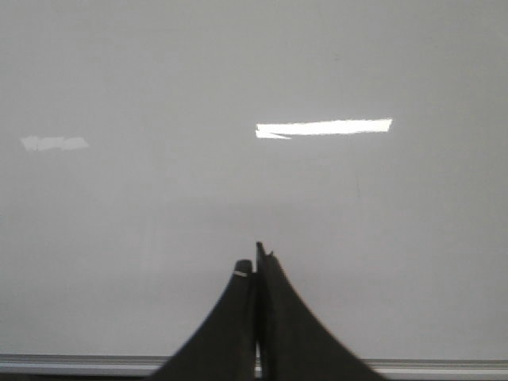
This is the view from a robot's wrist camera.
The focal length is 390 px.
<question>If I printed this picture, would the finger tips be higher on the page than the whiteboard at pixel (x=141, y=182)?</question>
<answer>no</answer>
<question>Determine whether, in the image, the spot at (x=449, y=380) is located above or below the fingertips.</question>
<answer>below</answer>
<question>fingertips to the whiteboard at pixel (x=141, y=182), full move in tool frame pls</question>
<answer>107 mm left / 58 mm down / 241 mm forward</answer>
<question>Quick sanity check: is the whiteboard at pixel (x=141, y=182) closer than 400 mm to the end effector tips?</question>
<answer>yes</answer>
